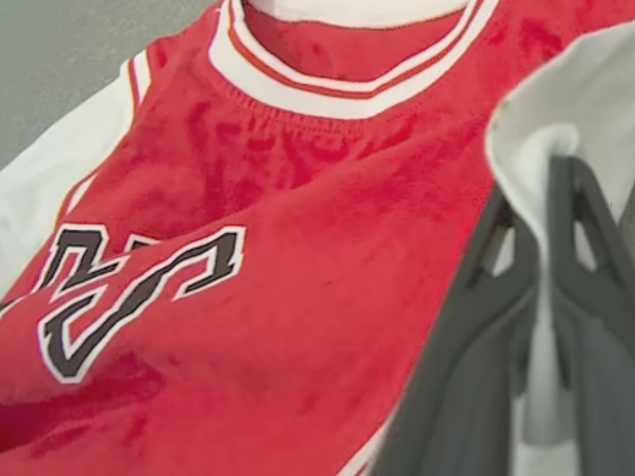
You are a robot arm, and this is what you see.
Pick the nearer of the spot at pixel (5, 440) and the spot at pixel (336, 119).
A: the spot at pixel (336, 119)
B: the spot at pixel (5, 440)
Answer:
A
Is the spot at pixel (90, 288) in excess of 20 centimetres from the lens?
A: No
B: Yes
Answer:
B
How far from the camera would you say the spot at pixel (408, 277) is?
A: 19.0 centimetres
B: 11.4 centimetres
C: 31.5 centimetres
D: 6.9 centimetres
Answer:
A
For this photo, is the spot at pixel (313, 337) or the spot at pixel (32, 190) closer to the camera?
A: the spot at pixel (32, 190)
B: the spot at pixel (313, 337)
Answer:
B
